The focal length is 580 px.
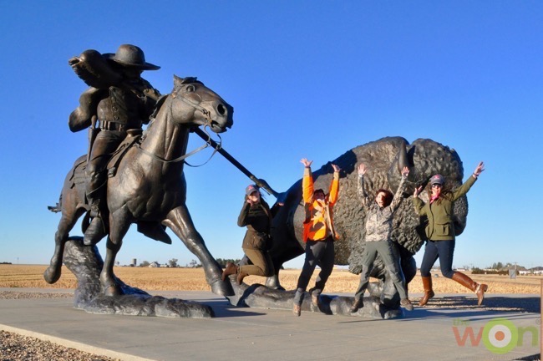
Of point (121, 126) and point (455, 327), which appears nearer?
point (455, 327)

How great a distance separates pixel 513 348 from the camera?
4.58 meters

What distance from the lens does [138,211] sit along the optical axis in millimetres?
6934

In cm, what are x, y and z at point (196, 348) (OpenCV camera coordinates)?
(-57, 127, 438)

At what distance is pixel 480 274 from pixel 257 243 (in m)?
41.7

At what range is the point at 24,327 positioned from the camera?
18.4 feet

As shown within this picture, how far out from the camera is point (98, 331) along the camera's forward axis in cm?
527

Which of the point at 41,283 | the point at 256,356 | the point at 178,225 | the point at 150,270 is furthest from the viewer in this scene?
the point at 150,270

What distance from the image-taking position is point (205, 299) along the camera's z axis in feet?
34.7

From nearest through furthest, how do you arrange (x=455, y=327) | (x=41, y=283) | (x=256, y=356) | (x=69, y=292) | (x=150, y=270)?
(x=256, y=356) < (x=455, y=327) < (x=69, y=292) < (x=41, y=283) < (x=150, y=270)

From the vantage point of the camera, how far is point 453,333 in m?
5.35

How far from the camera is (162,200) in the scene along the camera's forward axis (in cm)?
696

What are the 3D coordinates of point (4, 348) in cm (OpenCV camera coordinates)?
(-222, 139, 481)

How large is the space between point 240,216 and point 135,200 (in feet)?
4.19

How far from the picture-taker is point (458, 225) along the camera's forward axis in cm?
779

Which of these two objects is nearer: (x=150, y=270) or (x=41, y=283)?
(x=41, y=283)

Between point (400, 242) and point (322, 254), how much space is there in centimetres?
162

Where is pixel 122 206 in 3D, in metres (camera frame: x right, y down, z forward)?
(-1.78, 0.31, 6.92)

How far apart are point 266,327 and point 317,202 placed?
1654 millimetres

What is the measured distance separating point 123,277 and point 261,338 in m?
26.9

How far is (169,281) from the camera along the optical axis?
941 inches

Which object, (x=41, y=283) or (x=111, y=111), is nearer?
(x=111, y=111)

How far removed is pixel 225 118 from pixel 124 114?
7.02ft
